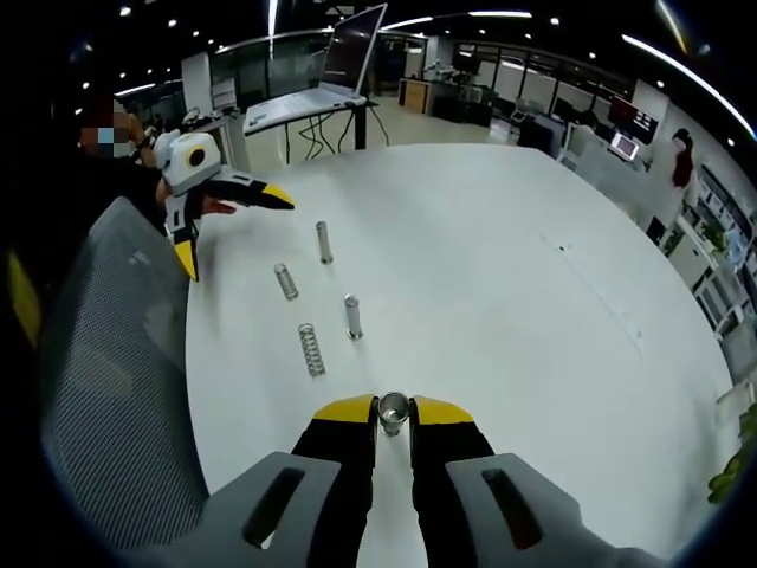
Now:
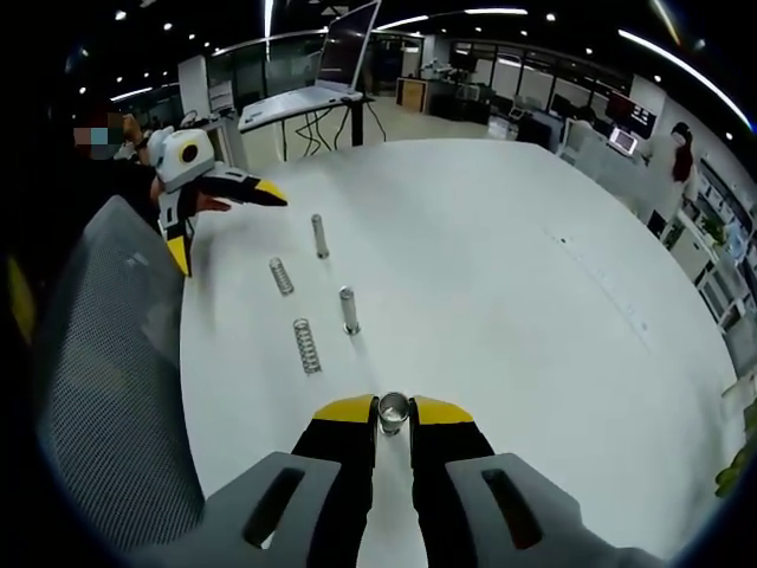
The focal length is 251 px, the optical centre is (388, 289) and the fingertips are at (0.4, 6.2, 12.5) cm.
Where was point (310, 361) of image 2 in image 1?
[315, 364]
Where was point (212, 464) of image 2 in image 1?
[217, 465]
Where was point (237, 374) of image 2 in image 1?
[242, 377]
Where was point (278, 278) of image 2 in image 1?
[283, 283]
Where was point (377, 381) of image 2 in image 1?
[379, 384]
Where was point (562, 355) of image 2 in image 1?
[558, 360]
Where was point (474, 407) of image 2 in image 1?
[473, 408]
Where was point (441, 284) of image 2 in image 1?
[442, 290]
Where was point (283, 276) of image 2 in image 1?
[288, 280]
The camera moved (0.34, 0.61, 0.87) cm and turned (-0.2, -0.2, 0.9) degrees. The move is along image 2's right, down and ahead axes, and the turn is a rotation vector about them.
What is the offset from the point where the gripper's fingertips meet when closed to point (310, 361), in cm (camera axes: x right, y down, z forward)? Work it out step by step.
In image 1: (315, 364)
Lens distortion: small
With the camera's turn undone = (315, 364) rotated by (0.2, 0.2, -0.9) degrees = (317, 364)
Parallax in x = 317 − 310 = 7 px, too small to triangulate
Depth by eye ≈ 21.5 cm
Right of the camera ≈ -7.1 cm
Down from the camera ≈ 6.6 cm
Offset = (right, down, depth) − fingertips = (-7.1, 6.6, 21.5) − (0.4, 6.2, 12.5) = (-7.5, 0.4, 9.0) cm
Would closing now pinch that exact spot? no
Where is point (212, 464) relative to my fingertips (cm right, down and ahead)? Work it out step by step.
In image 1: (217, 465)
Lens distortion: too large to triangulate
Depth by eye ≈ 14.1 cm
Right of the camera ≈ -15.8 cm
Down from the camera ≈ 15.8 cm
Offset = (right, down, depth) − fingertips = (-15.8, 15.8, 14.1) − (0.4, 6.2, 12.5) = (-16.2, 9.6, 1.6) cm
Would closing now pinch that exact spot? no
